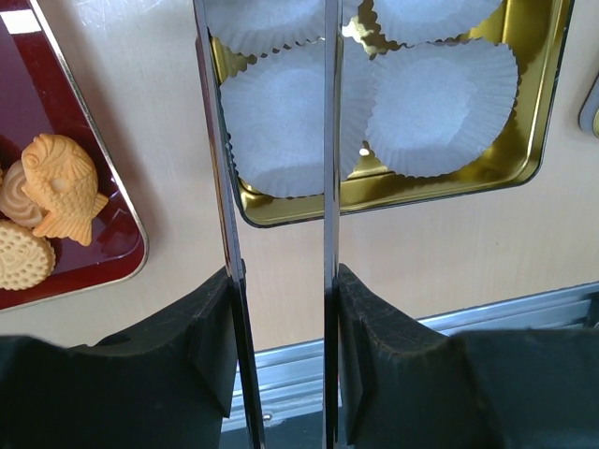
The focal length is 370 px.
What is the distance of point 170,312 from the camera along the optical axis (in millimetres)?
92

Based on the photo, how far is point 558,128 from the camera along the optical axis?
0.834 feet

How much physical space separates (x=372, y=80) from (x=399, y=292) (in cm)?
17.4

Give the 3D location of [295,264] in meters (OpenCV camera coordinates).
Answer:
(-0.005, 0.026, 0.272)

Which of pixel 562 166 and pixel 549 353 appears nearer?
pixel 549 353

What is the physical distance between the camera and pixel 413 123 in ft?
0.751

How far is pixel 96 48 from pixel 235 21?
7.5cm

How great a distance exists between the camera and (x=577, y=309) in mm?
346

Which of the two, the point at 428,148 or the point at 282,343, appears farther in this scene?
the point at 282,343

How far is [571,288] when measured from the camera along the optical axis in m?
0.331

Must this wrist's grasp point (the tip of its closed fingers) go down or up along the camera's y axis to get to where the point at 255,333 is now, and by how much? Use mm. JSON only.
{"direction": "down", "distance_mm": 68}

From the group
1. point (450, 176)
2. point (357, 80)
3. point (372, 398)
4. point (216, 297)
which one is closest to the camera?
point (372, 398)

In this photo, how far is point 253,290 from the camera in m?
0.277

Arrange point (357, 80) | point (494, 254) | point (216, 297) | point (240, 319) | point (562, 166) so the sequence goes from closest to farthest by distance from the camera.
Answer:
point (216, 297)
point (240, 319)
point (357, 80)
point (562, 166)
point (494, 254)

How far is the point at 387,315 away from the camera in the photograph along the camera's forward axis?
89 mm

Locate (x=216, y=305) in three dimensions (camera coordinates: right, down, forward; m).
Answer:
(-0.023, 0.020, 0.097)

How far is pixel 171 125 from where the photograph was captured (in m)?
0.214

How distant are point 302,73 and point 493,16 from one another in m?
0.111

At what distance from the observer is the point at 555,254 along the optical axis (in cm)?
30.9

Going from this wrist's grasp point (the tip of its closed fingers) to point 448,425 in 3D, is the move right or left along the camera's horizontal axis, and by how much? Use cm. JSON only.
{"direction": "right", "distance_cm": 2.1}

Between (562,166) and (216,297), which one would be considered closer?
(216,297)

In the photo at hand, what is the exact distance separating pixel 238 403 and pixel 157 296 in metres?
0.135

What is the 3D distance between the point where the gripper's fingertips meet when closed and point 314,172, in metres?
0.094

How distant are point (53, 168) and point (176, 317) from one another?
0.152 m

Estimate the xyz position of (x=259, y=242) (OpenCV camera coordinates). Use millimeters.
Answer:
(-30, 9, 259)

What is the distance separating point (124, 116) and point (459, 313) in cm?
30.2

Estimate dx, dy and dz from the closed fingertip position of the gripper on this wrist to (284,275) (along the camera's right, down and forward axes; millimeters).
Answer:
(-7, 18, 126)
